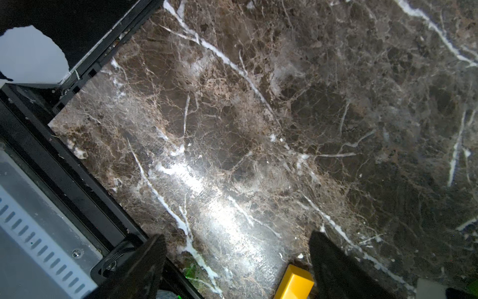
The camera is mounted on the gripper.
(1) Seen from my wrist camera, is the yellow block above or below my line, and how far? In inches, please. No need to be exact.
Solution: 6 inches down relative to the gripper axis.
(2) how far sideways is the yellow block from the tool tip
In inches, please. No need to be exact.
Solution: Just about 3 inches to the right.
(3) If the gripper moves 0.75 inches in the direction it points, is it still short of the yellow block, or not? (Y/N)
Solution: Y.
